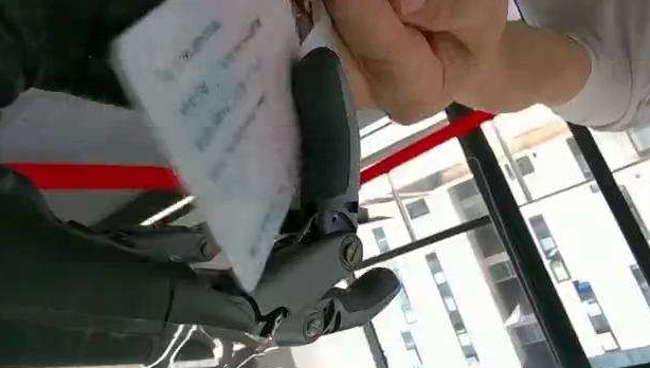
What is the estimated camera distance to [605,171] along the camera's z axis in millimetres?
2843

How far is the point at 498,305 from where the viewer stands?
11.034 ft

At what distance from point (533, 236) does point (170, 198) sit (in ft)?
8.467

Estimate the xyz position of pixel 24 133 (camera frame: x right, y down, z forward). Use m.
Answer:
(-1.432, -0.240, 2.135)

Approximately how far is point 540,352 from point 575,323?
37.8cm

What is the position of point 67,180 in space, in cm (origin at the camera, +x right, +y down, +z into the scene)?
(-45.3, -0.7, 79.3)

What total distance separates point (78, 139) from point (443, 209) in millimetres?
2592

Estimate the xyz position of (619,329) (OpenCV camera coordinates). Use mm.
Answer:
(1794, 886, 2833)

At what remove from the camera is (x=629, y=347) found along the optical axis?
2.804 metres

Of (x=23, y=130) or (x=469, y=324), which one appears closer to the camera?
(x=23, y=130)

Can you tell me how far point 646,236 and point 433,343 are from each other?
5.383 feet

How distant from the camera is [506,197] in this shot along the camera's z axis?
3.109 meters

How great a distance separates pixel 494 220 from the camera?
3130mm

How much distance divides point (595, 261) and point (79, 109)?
10.148 ft

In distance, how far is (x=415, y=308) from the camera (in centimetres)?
368.0

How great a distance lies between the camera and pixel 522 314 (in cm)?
327.6

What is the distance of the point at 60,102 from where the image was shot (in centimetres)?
200.4

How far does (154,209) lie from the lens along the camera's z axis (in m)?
3.506

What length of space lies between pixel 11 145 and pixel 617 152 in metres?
3.476
